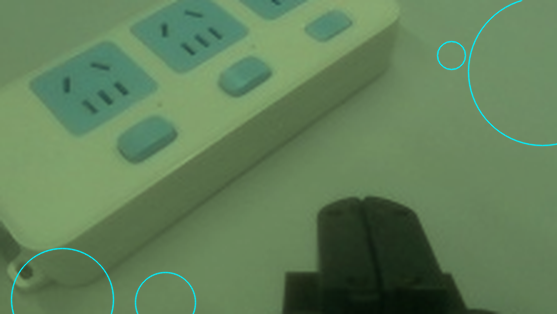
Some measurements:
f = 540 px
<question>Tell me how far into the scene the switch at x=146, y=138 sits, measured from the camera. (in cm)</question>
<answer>18.1</answer>
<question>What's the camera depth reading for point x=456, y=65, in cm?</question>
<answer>24.4</answer>
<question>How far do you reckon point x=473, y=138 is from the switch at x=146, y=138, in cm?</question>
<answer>12.9</answer>
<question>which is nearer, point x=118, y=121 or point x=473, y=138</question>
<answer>point x=118, y=121</answer>
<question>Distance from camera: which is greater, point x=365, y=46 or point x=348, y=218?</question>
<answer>point x=365, y=46</answer>
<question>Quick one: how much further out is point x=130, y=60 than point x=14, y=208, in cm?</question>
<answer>3.5</answer>
